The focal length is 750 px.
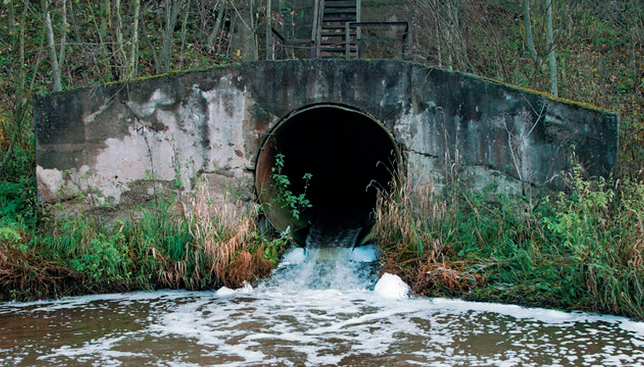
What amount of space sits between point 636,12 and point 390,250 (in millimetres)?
9063

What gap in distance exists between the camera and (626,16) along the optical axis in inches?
570

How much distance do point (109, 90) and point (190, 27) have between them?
7.39 metres

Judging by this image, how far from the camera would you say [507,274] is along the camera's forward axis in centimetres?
714

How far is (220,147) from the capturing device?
876 centimetres

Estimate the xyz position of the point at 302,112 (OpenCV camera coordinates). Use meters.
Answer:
(-0.23, -0.83, 8.81)

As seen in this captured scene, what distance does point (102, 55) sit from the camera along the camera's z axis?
414 inches

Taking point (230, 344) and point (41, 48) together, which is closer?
point (230, 344)

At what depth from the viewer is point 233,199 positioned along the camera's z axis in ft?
28.7

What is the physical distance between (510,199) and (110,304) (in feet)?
14.0

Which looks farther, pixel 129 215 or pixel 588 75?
pixel 588 75

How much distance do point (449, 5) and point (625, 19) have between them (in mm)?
4699

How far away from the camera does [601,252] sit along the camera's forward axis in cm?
655

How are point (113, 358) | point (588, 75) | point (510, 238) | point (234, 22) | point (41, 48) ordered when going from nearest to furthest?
point (113, 358)
point (510, 238)
point (41, 48)
point (588, 75)
point (234, 22)

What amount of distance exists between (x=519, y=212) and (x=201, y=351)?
3.97m

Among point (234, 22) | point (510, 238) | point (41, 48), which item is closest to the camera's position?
point (510, 238)

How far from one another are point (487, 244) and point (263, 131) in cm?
290

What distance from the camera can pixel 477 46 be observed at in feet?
40.9

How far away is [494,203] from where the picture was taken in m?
8.16

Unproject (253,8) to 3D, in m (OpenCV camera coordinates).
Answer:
(-1.35, -3.49, 15.05)

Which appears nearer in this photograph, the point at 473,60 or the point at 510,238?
the point at 510,238

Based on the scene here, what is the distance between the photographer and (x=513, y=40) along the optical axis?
549 inches

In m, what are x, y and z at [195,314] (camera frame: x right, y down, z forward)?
(-1.12, 1.16, 6.68)
